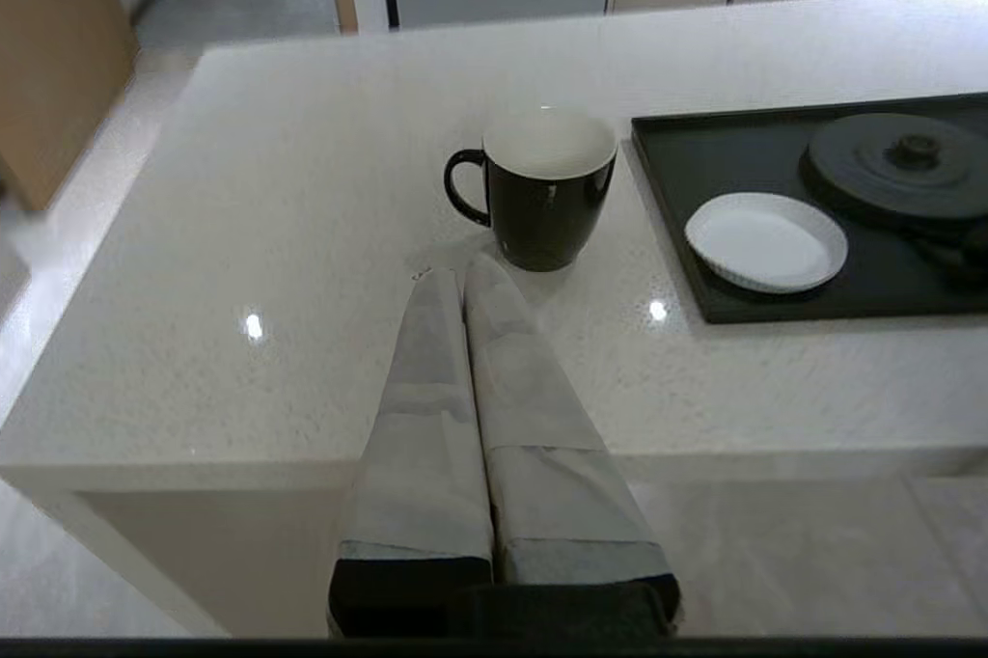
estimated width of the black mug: 10.7 centimetres
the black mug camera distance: 46.6 centimetres
